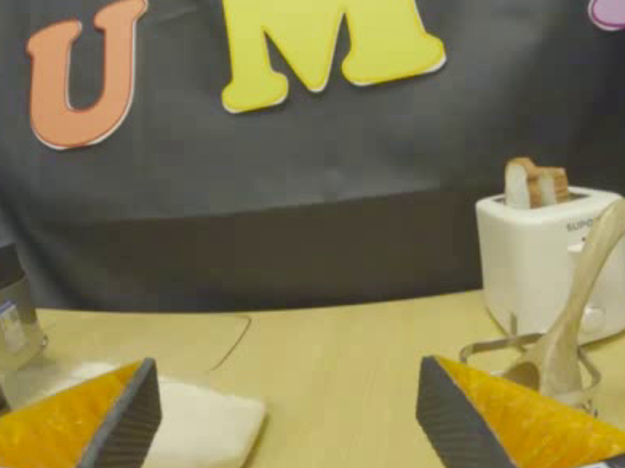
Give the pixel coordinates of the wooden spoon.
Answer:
[582, 280]

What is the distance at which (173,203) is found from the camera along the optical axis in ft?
2.91

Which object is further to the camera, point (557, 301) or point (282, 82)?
point (282, 82)

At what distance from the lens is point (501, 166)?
70.4 centimetres

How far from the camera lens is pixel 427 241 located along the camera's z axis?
0.77m

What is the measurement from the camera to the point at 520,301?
20.62 inches

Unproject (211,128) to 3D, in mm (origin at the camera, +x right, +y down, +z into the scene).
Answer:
(-166, -198, 846)

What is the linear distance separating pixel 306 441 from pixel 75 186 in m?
0.77

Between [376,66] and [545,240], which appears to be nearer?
[545,240]

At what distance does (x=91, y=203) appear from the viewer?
951 mm

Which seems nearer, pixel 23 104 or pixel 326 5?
pixel 326 5

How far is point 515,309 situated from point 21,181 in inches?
39.03

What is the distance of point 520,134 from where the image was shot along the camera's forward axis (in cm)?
68.5

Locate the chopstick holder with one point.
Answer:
[542, 360]

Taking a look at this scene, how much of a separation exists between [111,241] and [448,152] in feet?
2.10

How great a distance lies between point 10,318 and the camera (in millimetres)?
500

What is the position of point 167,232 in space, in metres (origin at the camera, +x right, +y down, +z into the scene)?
(-0.255, -0.001, 0.905)

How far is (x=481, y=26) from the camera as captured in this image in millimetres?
662

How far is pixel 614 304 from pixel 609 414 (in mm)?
165
